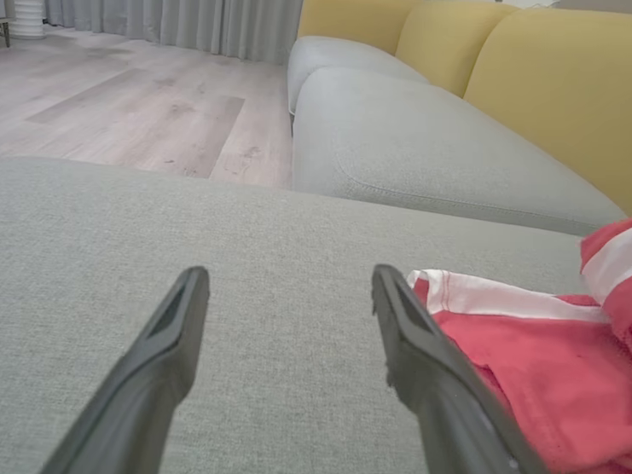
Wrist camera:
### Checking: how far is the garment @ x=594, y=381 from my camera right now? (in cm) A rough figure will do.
25 centimeters.

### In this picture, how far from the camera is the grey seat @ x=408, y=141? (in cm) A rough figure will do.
78 centimeters.

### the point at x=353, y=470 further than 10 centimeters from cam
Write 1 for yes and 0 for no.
1

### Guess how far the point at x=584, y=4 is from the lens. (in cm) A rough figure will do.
149 centimeters.

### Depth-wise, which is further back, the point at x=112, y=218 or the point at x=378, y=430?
The point at x=112, y=218.

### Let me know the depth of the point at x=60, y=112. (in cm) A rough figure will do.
156 centimeters.

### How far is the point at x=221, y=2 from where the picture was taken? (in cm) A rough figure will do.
326 centimeters.

